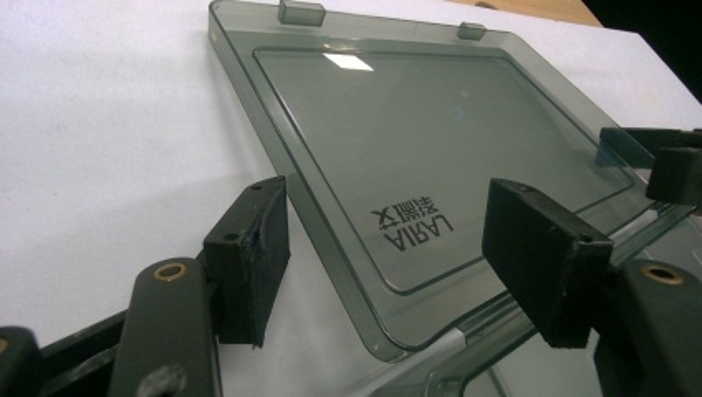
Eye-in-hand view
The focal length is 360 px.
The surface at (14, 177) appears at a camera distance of 89 millimetres.
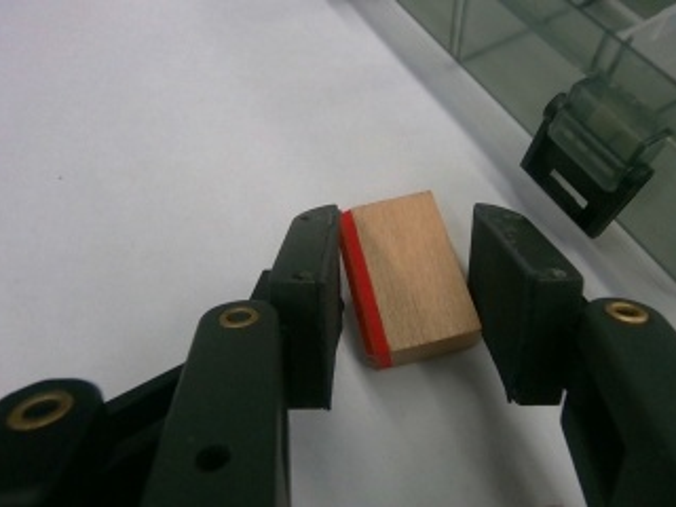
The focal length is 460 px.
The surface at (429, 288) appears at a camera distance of 88 millimetres.
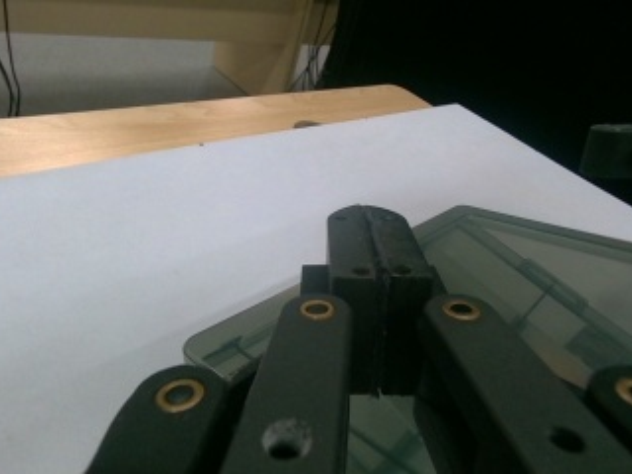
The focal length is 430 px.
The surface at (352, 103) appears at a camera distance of 538 millimetres.
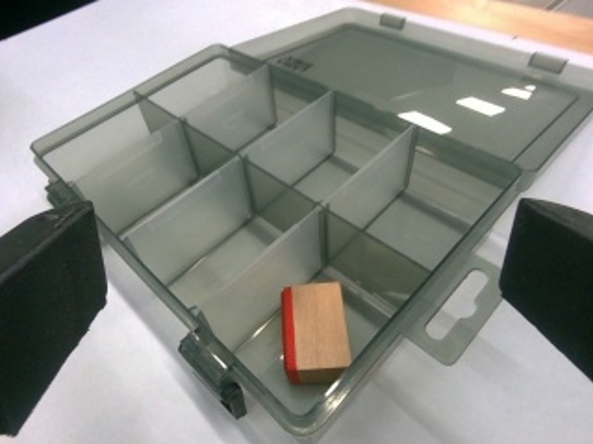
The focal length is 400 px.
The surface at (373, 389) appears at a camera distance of 152 millimetres.
